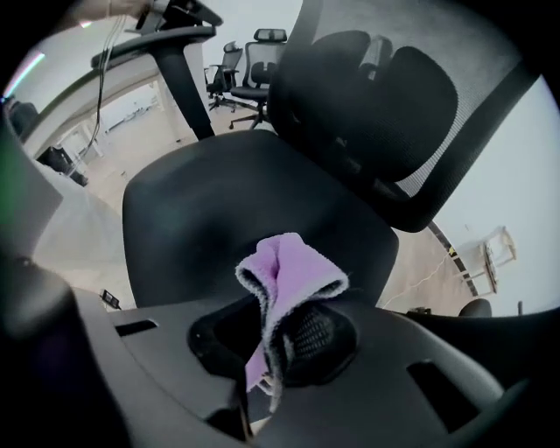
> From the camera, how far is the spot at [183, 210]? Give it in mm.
Maybe 184mm.
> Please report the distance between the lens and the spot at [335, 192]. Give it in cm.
It's 25.6cm away.
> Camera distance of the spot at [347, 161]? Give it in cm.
It's 25.3cm away.
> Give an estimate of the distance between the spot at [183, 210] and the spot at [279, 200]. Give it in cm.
Best guess: 15.9cm.
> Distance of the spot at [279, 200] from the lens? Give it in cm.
The camera is 22.0cm from the spot at [279, 200].
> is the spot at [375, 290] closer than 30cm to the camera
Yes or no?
Yes.
